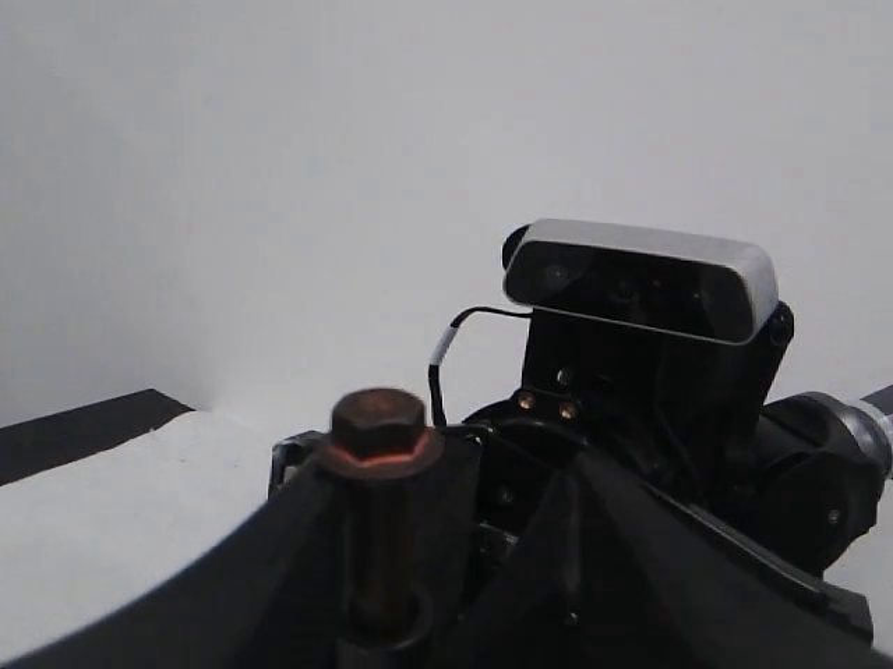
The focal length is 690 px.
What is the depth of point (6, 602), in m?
0.442
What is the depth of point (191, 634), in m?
0.064
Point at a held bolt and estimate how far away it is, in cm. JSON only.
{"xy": [378, 436], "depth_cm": 10.5}
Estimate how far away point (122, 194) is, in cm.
80.4
